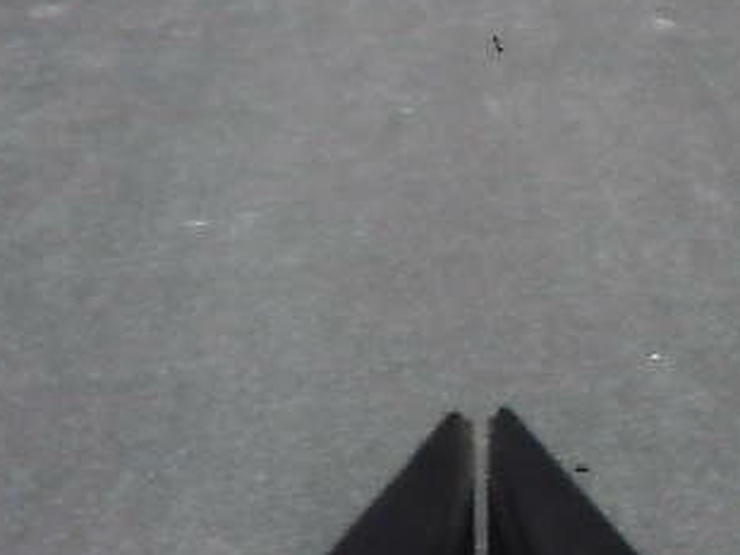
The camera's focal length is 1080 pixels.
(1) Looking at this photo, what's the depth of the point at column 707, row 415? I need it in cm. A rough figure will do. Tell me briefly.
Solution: Looks like 28 centimeters.
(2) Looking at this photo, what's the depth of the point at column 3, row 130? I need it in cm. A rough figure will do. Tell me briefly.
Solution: Looks like 43 centimeters.
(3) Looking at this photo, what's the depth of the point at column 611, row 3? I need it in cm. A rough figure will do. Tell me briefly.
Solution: Looks like 49 centimeters.
